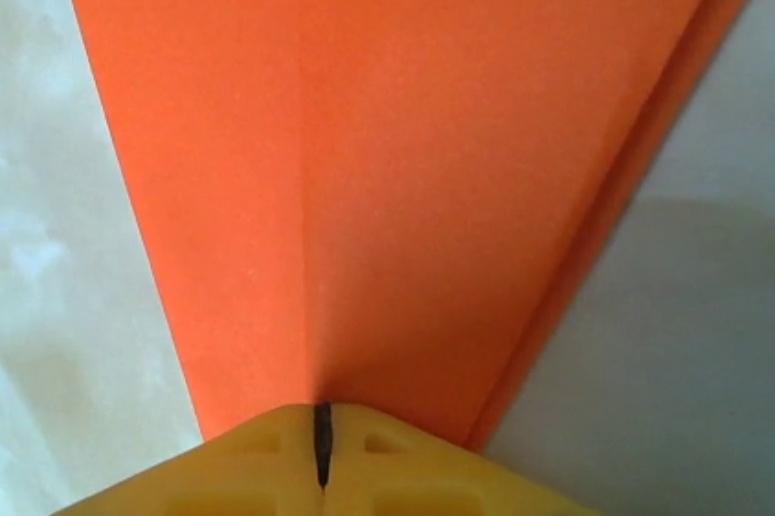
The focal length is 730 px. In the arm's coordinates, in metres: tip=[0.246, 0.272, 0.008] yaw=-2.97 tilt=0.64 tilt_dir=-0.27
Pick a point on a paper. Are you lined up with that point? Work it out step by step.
Paper: pixel (434, 56)
Where the gripper would land, going straight down: (334, 440)
Error right in the picture ≈ 0.014 m
Error up in the picture ≈ 0.050 m
Picture right, in the arm's axes = (cos(yaw), sin(yaw)) = (cos(-2.97), sin(-2.97)) = (-0.985, -0.171)
Picture up, in the arm's axes = (-sin(yaw), cos(yaw)) = (0.171, -0.985)
Move = error right · picture right + error up · picture up = 0.014 · (-0.985, -0.171) + 0.050 · (0.171, -0.985) = (-0.005, -0.052) m
New position = tip + move = (0.246, 0.272) + (-0.005, -0.052) = (0.241, 0.220) m
Distance to move = √((-0.005)² + (-0.052)²) = 0.052 m
Lined up (within 0.02 m)? 0.052 ≥ 0.02, so no
